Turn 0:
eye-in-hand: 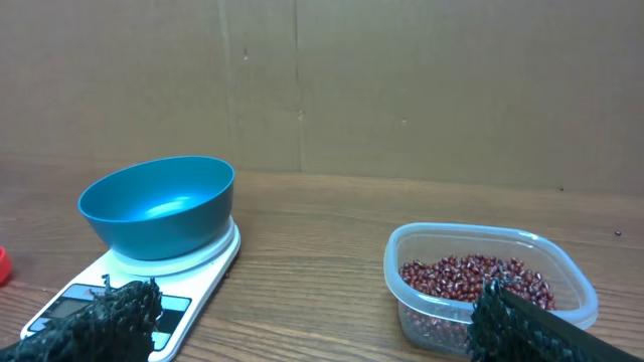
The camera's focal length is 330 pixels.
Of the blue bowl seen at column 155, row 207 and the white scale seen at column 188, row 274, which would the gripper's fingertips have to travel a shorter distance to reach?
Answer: the white scale
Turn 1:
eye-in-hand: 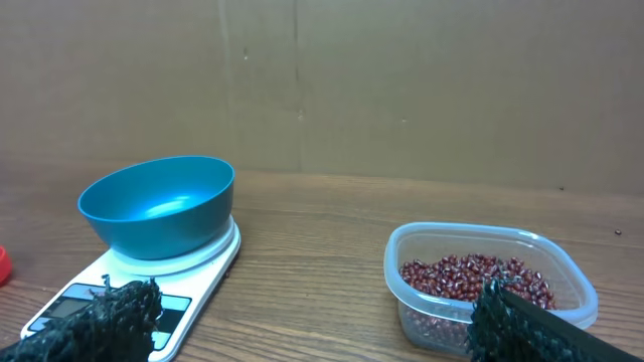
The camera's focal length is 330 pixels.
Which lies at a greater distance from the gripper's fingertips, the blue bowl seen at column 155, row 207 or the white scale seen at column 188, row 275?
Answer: the blue bowl
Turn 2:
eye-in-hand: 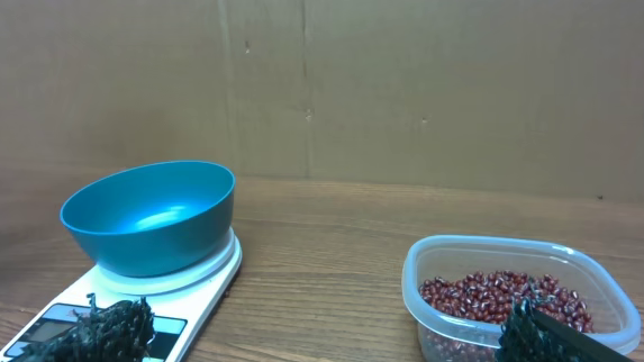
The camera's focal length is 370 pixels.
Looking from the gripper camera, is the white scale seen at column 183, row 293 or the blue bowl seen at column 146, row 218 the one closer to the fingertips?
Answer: the white scale
